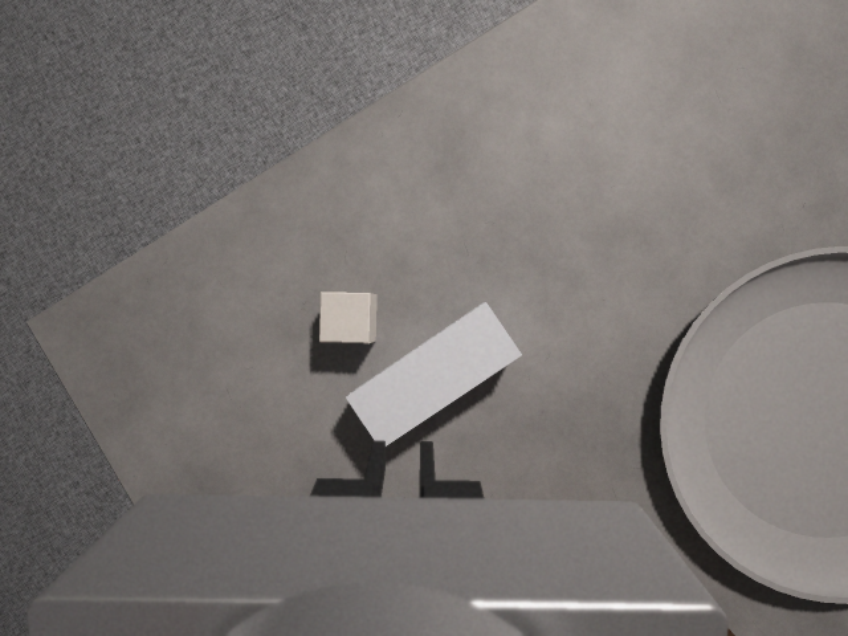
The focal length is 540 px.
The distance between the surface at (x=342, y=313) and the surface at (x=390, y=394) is 0.065 m.
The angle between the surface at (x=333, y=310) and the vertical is 90°.
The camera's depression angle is 87°.
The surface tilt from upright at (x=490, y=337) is 90°.
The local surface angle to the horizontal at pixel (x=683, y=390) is 23°.
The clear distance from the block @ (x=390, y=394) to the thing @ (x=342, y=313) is 0.022 m.
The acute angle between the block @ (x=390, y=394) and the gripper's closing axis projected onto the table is 35°.
